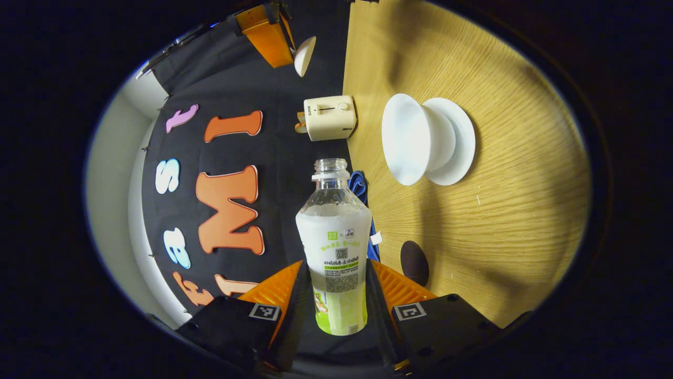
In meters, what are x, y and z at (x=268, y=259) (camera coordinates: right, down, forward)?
(-0.221, 0.251, 0.471)

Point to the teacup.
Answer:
(413, 138)

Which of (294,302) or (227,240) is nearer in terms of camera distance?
(294,302)

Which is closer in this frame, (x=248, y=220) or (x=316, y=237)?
(x=316, y=237)

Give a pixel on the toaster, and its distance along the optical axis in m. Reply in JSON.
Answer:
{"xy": [328, 117], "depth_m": 0.411}

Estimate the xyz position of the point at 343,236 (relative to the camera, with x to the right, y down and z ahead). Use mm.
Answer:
(5, 32, 100)

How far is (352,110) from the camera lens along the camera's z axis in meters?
0.41

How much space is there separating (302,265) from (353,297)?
2.10 inches

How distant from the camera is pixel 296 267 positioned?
121mm

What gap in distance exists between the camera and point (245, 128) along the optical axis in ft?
1.82

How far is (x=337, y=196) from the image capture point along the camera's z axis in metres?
0.11

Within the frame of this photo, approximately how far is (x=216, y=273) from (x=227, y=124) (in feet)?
2.29

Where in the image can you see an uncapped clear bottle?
(336, 247)

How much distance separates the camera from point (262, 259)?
46.9 cm

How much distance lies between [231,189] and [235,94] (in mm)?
554

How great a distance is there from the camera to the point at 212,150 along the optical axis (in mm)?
516

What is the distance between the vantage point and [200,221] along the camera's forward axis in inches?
18.37

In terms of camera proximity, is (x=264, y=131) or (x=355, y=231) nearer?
(x=355, y=231)

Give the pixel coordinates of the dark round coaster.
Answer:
[414, 262]

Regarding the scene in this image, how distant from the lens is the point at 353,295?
10.8 centimetres

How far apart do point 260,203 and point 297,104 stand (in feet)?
1.53
